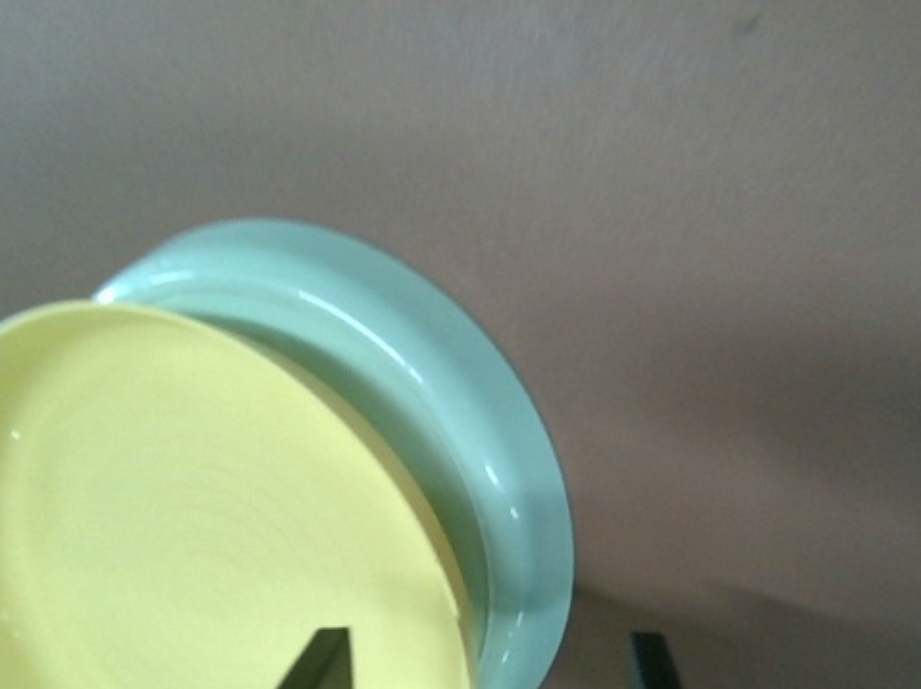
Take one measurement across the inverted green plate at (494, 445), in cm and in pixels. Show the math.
Physical size ≈ 15.2 cm
Opposite edges: (209, 225), (564, 628)
Size in pixels = √((564 − 209)² + (628 − 225)²) = 537 px
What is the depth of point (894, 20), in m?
0.153
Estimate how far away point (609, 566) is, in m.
0.200
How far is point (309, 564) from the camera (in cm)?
20.9
